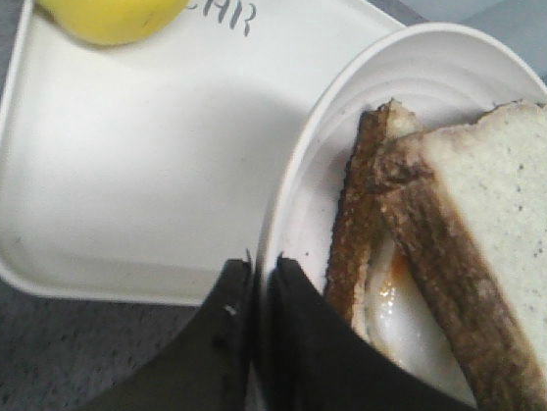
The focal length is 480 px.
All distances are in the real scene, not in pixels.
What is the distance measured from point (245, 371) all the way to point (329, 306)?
0.068 feet

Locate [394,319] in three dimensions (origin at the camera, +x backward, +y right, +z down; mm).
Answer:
(-175, 43, 40)

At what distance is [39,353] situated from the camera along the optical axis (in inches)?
7.91

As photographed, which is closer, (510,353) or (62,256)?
(510,353)

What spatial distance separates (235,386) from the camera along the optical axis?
0.071 meters

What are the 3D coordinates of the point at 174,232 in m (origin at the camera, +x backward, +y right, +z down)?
(-0.259, -0.054, 0.015)

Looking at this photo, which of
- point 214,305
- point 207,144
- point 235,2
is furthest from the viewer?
point 235,2

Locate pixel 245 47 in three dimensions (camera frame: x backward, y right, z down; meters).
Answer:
(-0.330, -0.019, -0.110)

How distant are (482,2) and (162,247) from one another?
0.452 metres

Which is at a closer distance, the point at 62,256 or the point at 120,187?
the point at 62,256

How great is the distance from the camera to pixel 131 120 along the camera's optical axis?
25.9cm

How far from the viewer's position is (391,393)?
66 mm

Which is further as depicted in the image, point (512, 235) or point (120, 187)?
point (120, 187)

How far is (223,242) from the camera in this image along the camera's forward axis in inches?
10.96

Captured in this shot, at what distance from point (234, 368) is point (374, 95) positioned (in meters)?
0.131

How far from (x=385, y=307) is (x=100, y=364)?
0.128m

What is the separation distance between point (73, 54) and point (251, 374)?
203mm

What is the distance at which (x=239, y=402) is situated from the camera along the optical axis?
0.239 feet

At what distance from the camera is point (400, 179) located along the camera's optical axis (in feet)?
0.543

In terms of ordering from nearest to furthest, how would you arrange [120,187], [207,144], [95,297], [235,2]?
[95,297], [120,187], [207,144], [235,2]

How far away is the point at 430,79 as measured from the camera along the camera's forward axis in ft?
0.612

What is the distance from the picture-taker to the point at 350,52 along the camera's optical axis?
0.409 metres
